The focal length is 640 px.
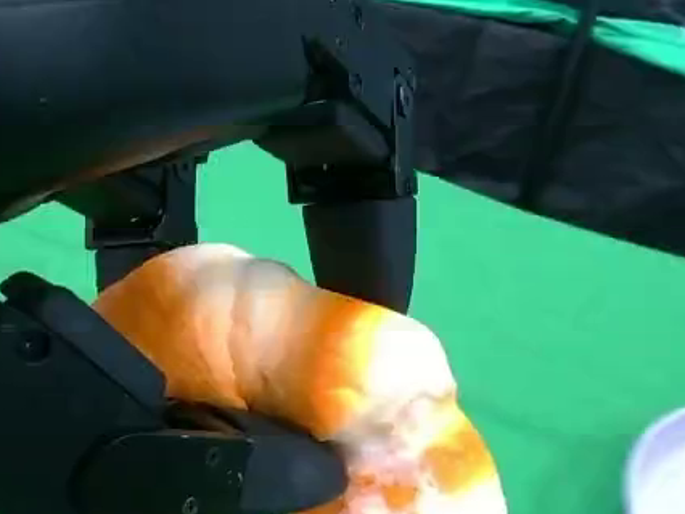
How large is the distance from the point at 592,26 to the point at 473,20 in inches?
6.42

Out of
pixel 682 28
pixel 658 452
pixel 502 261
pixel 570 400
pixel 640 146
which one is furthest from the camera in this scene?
pixel 682 28

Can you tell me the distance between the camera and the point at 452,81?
979mm

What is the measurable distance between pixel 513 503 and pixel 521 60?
2.608 ft

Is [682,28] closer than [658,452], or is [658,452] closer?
[658,452]

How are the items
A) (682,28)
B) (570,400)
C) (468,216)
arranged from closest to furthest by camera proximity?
(570,400) → (468,216) → (682,28)

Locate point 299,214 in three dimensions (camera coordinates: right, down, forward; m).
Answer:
(-0.032, -0.032, 0.475)

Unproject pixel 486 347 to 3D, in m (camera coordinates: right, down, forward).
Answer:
(0.080, 0.051, 0.353)

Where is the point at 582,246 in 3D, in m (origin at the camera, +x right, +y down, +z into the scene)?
(0.184, -0.008, 0.493)

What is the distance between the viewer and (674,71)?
85.8cm

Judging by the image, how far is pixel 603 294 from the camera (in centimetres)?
42.9

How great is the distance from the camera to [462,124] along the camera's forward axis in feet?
3.27

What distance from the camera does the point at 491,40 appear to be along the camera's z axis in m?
0.93

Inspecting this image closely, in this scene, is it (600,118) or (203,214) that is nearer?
(203,214)

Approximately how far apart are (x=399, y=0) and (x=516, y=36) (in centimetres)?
18.8

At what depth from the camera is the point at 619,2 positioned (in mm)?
1082

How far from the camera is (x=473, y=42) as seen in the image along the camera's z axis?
3.103 ft

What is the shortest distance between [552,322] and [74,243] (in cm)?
30.0

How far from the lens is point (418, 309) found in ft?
1.24

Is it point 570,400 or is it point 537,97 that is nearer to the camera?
point 570,400

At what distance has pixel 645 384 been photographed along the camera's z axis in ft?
1.12

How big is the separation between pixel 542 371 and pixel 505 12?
73.2cm

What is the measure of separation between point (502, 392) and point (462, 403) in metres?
0.03
